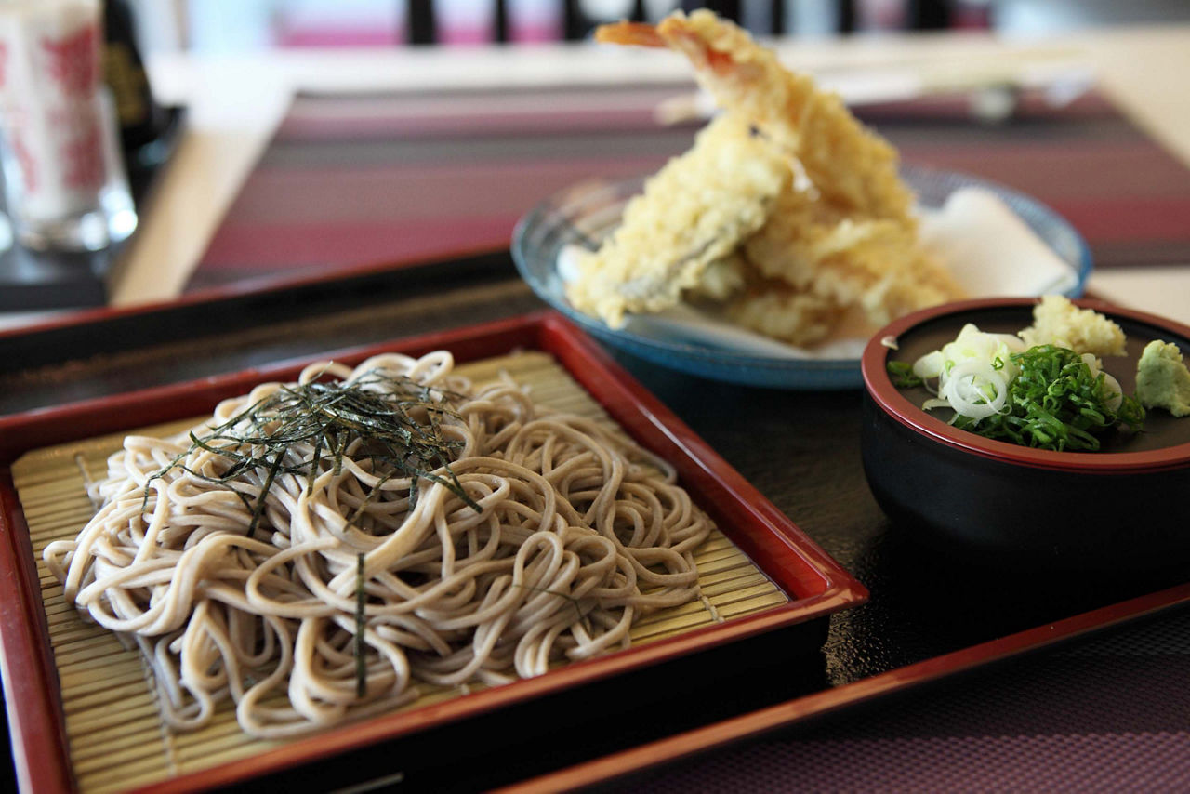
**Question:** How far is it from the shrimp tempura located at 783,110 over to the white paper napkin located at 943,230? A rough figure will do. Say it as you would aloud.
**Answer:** Nine centimetres.

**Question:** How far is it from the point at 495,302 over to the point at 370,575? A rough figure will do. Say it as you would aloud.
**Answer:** Twenty-one centimetres.

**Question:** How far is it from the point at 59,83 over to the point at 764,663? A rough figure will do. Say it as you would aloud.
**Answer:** Thirty-nine centimetres.

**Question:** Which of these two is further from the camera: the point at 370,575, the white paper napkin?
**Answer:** The white paper napkin.

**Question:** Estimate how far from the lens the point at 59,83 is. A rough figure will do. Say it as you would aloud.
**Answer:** Sixty-five centimetres.

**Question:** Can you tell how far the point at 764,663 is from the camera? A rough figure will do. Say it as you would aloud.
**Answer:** Forty-three centimetres.

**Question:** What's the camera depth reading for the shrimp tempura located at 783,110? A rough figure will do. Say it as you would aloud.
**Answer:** Fifty-seven centimetres.

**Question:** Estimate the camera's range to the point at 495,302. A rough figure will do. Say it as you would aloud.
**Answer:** Sixty-two centimetres.

